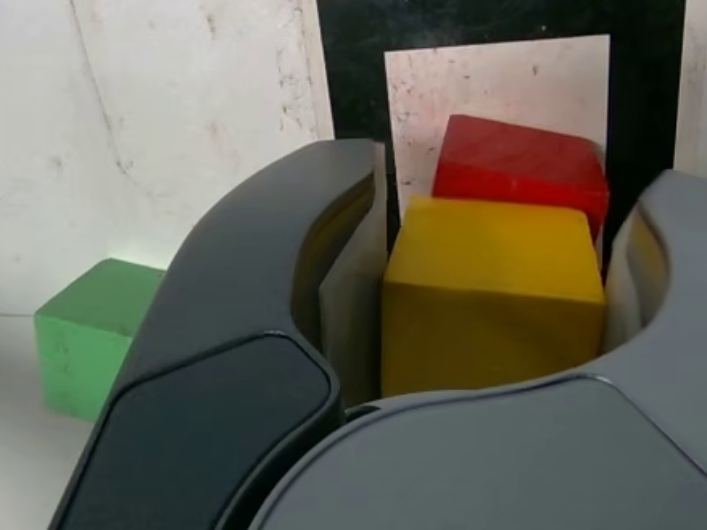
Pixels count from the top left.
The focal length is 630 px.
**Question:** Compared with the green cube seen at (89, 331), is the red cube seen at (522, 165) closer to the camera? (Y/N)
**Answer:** Y.

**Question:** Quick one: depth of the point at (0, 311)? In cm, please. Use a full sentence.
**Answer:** The z-distance from the camera to the point at (0, 311) is 26.1 centimetres.

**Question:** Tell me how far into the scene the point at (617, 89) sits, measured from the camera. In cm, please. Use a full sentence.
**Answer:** Seen from the camera, the point at (617, 89) lies at a depth of 16.6 centimetres.

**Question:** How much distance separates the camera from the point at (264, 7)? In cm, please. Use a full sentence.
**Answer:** In camera coordinates, the point at (264, 7) has a depth of 17.8 centimetres.

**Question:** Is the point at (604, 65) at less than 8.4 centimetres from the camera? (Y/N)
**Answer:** N.

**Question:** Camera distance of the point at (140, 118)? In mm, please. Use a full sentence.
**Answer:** From the viewpoint of this photo, the point at (140, 118) is 204 millimetres away.

